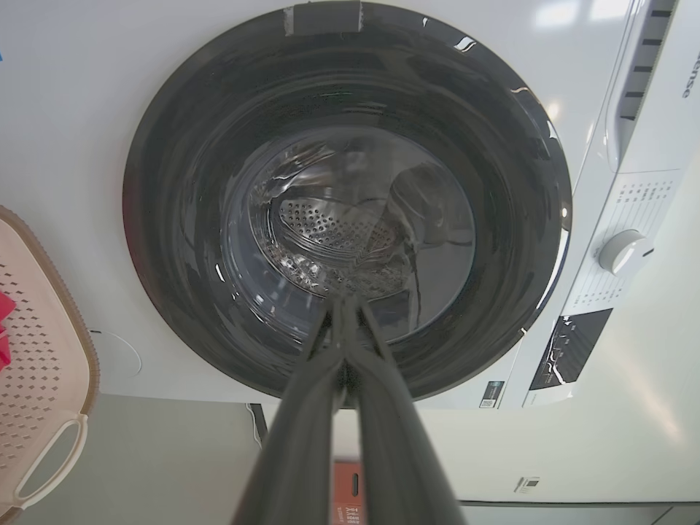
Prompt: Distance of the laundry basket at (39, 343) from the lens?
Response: 47.1 cm

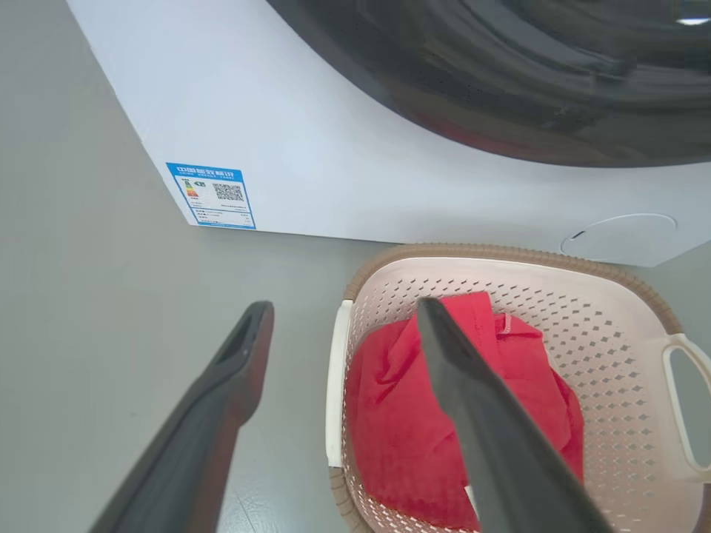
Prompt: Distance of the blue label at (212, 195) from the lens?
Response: 42.5 cm

